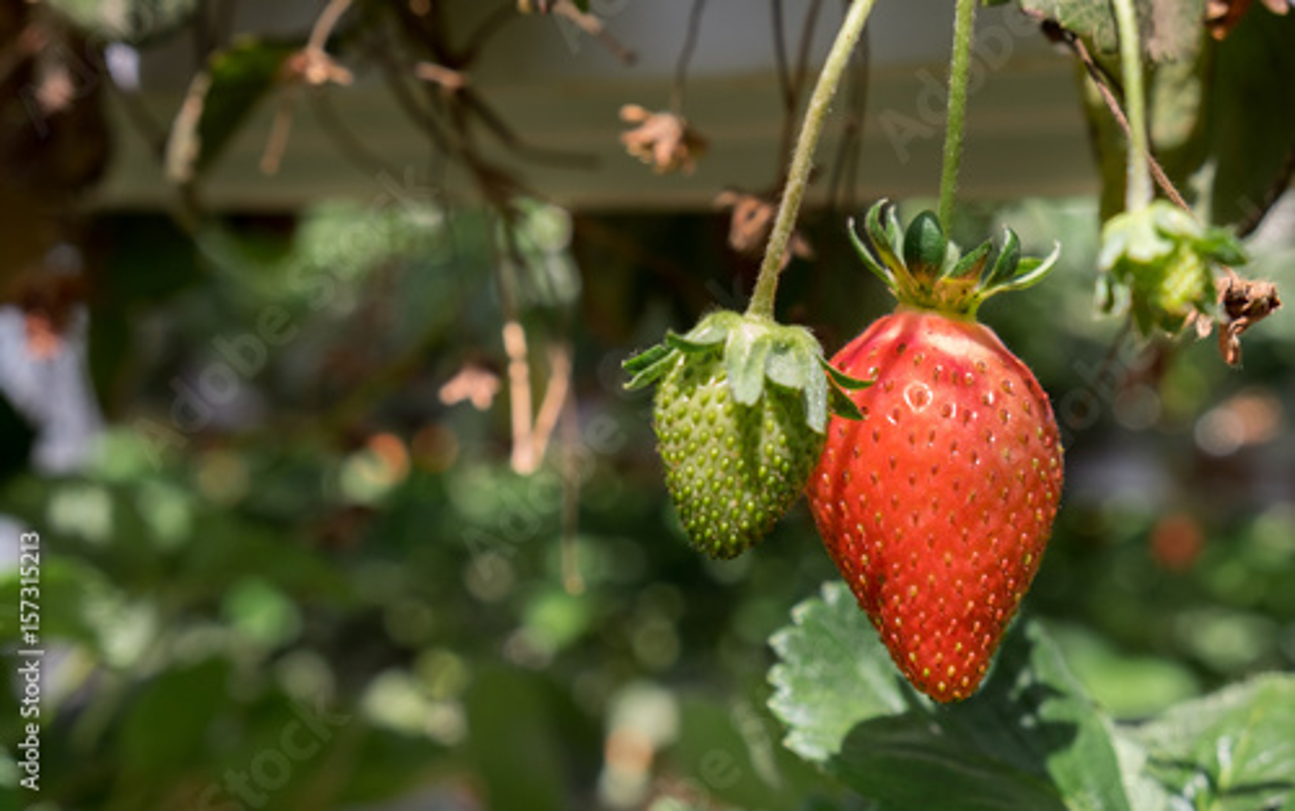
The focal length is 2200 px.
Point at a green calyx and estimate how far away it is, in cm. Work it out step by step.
Position in the image: (754, 364)
Opposite edges: (625, 361), (866, 384)
Apparent span = sqrt((866 - 625)^2 + (384 - 361)^2) = 242 px
Real span ≈ 2.9 cm
Distance = focal length * real span / apparent span = 2200 * 2.9 / 242 = 26.4 cm
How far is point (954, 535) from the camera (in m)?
0.27
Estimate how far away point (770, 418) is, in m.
0.27
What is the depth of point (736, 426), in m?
0.27
